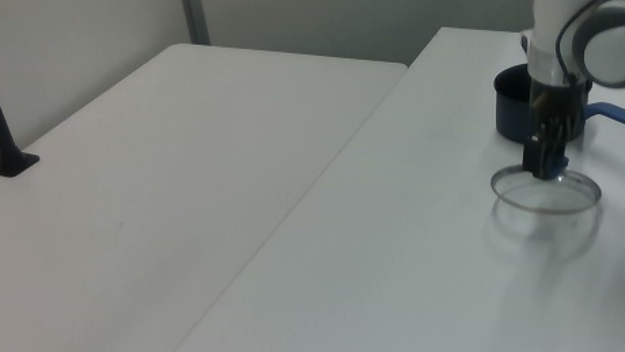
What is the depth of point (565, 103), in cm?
114.9
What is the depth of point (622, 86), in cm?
100.9
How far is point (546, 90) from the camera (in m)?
1.151
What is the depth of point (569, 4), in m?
1.042
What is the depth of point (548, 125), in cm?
117.4
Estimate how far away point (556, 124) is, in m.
1.191
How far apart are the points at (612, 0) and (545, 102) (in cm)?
19.4
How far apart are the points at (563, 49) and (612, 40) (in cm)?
13.3
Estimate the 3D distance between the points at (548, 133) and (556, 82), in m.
0.087
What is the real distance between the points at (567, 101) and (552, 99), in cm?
2.1
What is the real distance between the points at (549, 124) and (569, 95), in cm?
5.2
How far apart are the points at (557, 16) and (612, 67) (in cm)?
12.6
